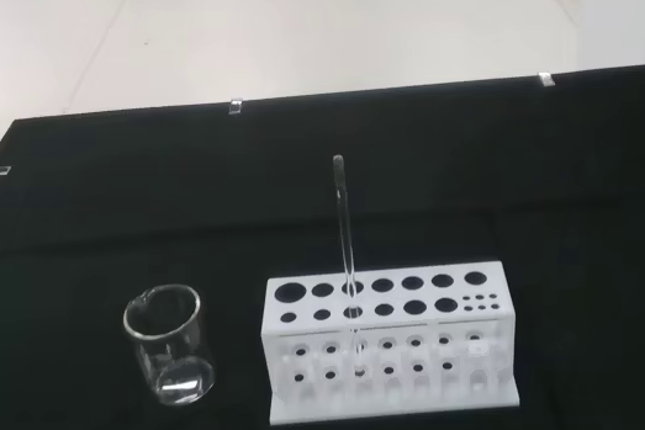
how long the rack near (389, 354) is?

22.8 centimeters

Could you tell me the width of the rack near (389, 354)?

13.2 centimeters

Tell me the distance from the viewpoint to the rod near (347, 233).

66.3 centimeters

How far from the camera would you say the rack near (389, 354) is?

69.8 centimeters

